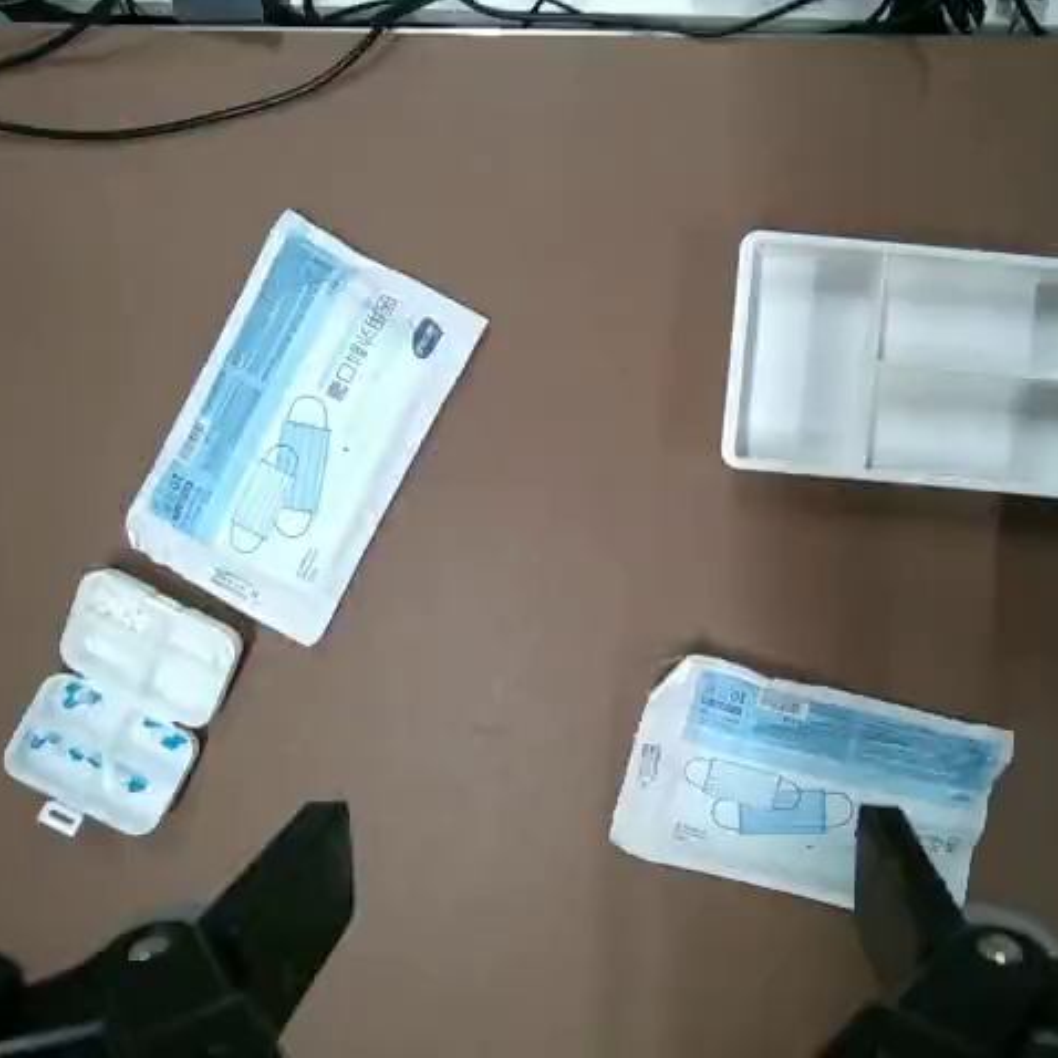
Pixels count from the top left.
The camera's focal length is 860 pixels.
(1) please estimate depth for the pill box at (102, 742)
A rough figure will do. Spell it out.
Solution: five hundred seventy-one millimetres
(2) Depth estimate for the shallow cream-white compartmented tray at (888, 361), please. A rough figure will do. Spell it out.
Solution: five hundred fifty-one millimetres
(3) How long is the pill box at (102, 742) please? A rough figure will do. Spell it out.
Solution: one hundred seventy-five millimetres
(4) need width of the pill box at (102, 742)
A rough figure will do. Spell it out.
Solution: one hundred ten millimetres
